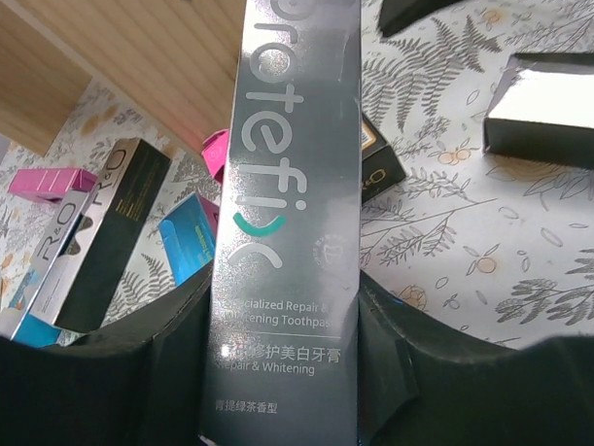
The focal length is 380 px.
Of the two, the spot at pixel 213,155 and the spot at pixel 156,206, which one is farther back?
Options: the spot at pixel 213,155 | the spot at pixel 156,206
=> the spot at pixel 156,206
What depth would a depth sensor at the camera report for the spot at pixel 526,330?
Options: 11.1 centimetres | 6.4 centimetres | 19.2 centimetres | 33.1 centimetres
=> 19.2 centimetres
How far apart, point to point, are the spot at pixel 437,249 and the spot at pixel 213,155?
Options: 9.2 centimetres | 18.3 centimetres | 4.6 centimetres | 2.3 centimetres
=> 18.3 centimetres
Tell me whether the spot at pixel 437,249 is closer to the camera than the spot at pixel 441,118.
Options: Yes | No
=> Yes
